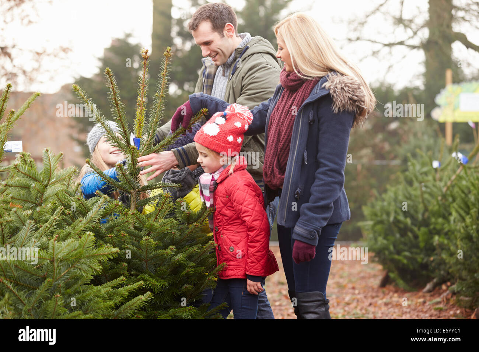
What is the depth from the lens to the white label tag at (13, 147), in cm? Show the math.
Edges: (3, 147), (22, 146)
True span across the view ≈ 9.9 cm
Span in the image = √((22 − 3)² + (147 − 146)²) = 19 px
Focal length ≈ 440 px
Distance = focal length × true span ÷ span in the image = 440 × 9.9 ÷ 19 = 229.3 cm
